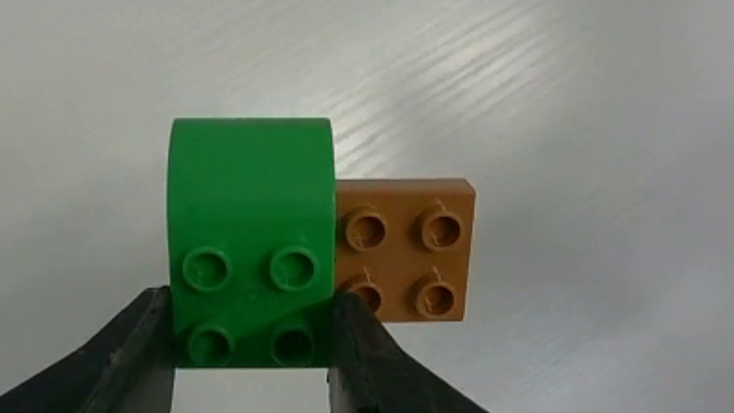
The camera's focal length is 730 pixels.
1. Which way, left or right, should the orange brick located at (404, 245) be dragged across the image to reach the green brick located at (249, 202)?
Left.
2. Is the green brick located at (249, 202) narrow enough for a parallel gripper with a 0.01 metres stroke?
No.
